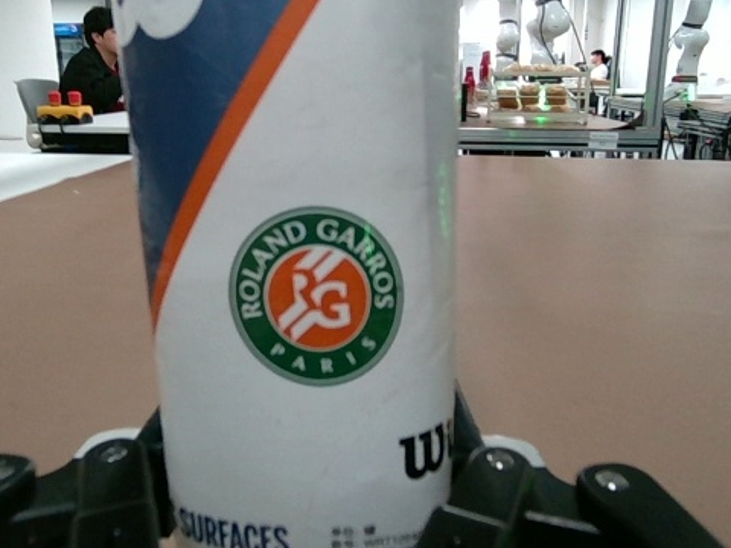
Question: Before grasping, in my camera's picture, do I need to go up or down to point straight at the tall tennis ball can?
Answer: Move the hand up.

